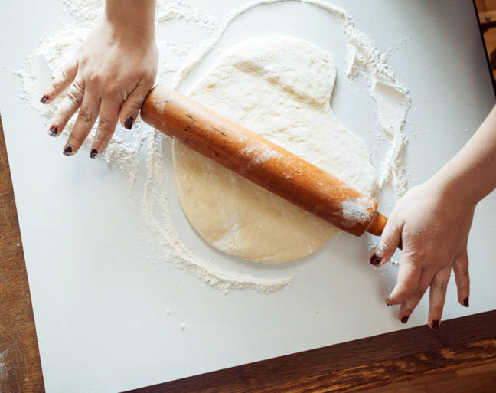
### the pizza dough located at x=288, y=121 broader than 330 millimeters
(yes/no)
no

### What's the z-distance of the pizza dough located at x=288, y=121 from the camera? A rough figure will do.
643 millimeters

### What is the distance between the pizza dough located at x=288, y=121 and the rolling pin located at x=262, y=161, measured point to point? A rough figure will do.
81 millimeters

### Distance of the rolling pin located at x=262, y=161 from the lens? A rough figure will do.
587 millimeters

